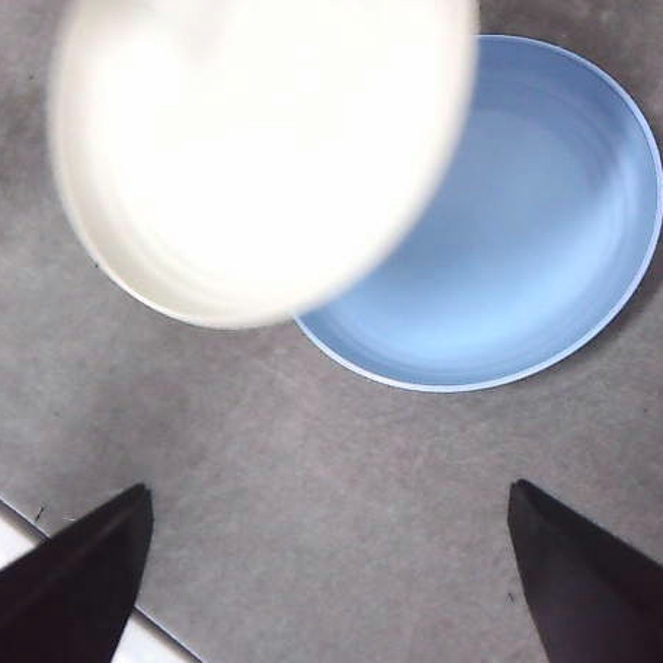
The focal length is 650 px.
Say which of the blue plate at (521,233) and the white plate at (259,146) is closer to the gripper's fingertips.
The white plate.
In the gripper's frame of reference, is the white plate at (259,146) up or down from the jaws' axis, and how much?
Up: 2.0 inches.
